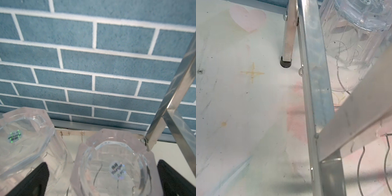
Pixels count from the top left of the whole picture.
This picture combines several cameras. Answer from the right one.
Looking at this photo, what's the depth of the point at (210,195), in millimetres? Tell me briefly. The range from the camera to the point at (210,195) is 211 millimetres.
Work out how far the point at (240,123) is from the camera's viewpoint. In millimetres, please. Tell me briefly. The point at (240,123) lies at roughly 247 millimetres from the camera.
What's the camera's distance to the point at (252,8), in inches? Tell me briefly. From the viewpoint of this photo, the point at (252,8) is 12.9 inches away.
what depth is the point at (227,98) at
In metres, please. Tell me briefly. The estimated depth of the point at (227,98) from the camera is 0.259 metres.
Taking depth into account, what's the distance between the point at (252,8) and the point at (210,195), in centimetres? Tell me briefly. Taking depth into account, the point at (252,8) and the point at (210,195) are 25.6 centimetres apart.
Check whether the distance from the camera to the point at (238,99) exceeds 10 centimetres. yep
